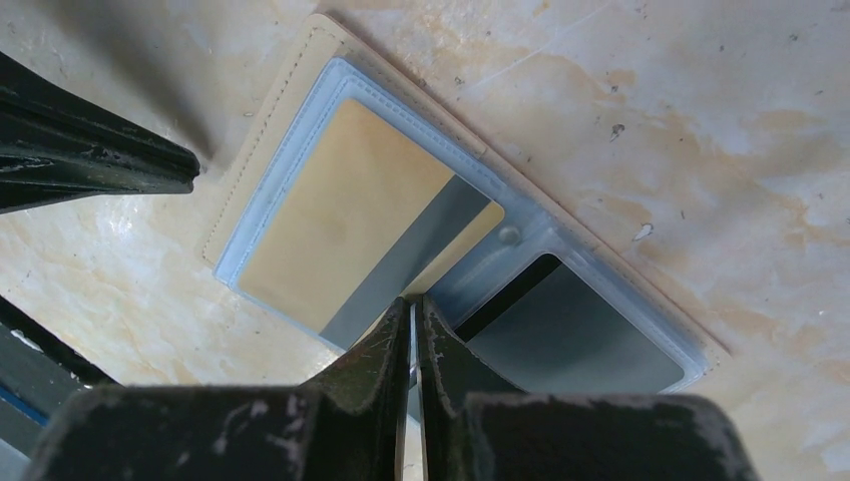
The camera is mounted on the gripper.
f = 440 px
If the wrist camera were rolled a full turn about its viewing axis before the shot, which side of the golden-tan card at (342, 221) would the dark card at (572, 342) appear on, right or left? Answer: right
If an outpainting tool extended the scene outward past the golden-tan card at (342, 221), away from the dark card at (572, 342), which border would grow, right or left? Answer: left
